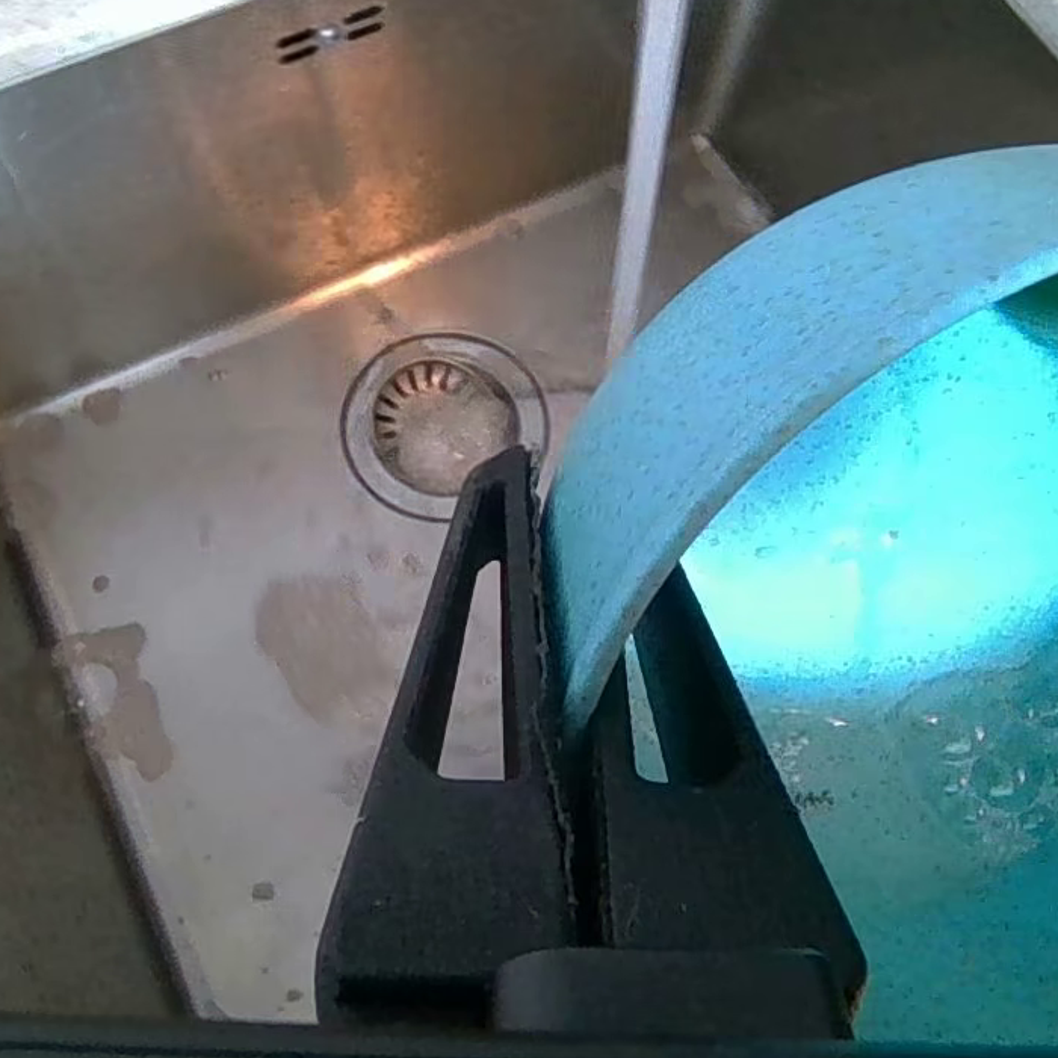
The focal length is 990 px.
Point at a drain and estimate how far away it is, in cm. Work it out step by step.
Location: (446, 396)
Edges: (355, 475), (519, 362)
Size in the image = sqrt((519 - 355)^2 + (475 - 362)^2) = 199 px
Real size ≈ 11.6 cm
Depth = focal length * real size / size in the image = 990 * 11.6 / 199 = 57.7 cm
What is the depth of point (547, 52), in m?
0.483
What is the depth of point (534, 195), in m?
0.586
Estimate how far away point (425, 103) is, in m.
0.479
